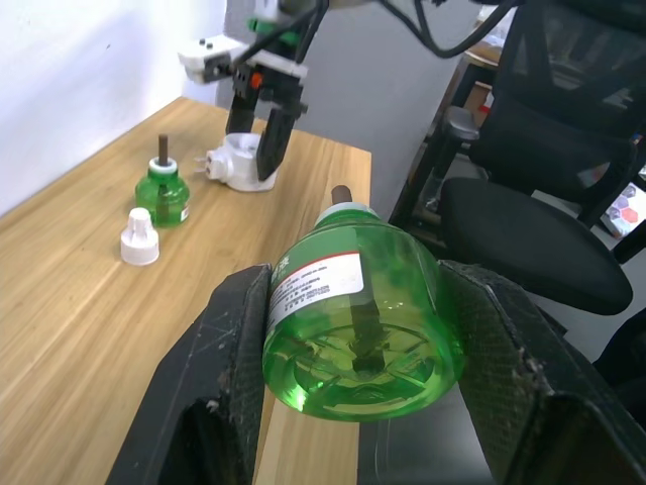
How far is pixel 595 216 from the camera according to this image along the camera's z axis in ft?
3.701

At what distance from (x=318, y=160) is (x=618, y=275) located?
79.5cm

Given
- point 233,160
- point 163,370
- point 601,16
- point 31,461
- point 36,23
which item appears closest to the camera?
point 163,370

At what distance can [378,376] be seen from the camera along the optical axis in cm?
8.1

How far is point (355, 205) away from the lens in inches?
4.16

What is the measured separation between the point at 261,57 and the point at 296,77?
0.108 feet

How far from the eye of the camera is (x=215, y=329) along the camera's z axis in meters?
0.067

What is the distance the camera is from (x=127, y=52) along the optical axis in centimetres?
41.4

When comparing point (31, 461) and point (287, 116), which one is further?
point (287, 116)

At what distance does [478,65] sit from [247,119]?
0.936 metres

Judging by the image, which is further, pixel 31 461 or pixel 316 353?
pixel 31 461

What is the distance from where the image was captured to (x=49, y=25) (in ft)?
1.002

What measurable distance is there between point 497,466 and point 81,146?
1.390 feet

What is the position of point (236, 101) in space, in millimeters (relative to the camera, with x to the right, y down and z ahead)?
(-84, -135, 387)

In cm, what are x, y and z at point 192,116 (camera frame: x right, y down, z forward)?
(-17.4, -16.5, 52.8)

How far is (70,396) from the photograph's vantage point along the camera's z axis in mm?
212

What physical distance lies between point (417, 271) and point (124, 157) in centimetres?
40.7

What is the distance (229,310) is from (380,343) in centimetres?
2.9

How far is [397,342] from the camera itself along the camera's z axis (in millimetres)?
75

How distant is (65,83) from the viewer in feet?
1.101

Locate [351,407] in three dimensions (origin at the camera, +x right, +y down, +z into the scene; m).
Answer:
(0.006, 0.037, 0.088)

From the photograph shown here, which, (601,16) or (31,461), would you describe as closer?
(31,461)

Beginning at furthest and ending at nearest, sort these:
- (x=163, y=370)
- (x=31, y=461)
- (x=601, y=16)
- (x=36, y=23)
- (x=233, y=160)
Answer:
(x=601, y=16), (x=233, y=160), (x=36, y=23), (x=31, y=461), (x=163, y=370)
